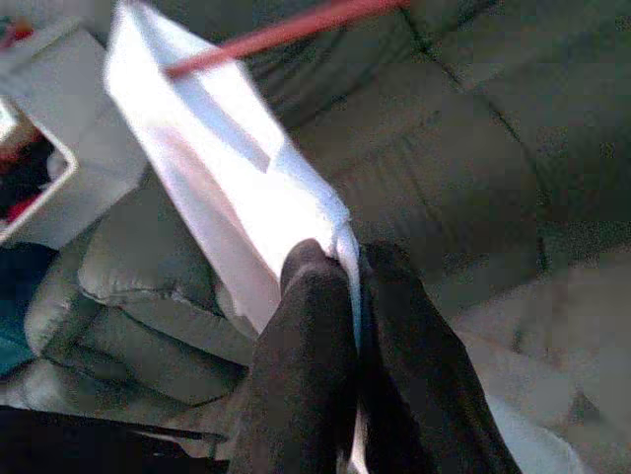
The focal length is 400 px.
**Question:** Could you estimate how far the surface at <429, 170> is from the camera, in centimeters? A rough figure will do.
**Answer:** 57 centimeters

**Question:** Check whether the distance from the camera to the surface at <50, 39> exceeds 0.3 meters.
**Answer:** yep

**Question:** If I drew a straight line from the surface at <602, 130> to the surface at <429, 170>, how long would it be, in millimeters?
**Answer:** 210 millimeters

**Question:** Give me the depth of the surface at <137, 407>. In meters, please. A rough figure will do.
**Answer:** 0.91 meters

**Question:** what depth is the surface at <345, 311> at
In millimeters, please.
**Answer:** 67 millimeters

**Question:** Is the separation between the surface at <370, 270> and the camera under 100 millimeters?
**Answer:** yep

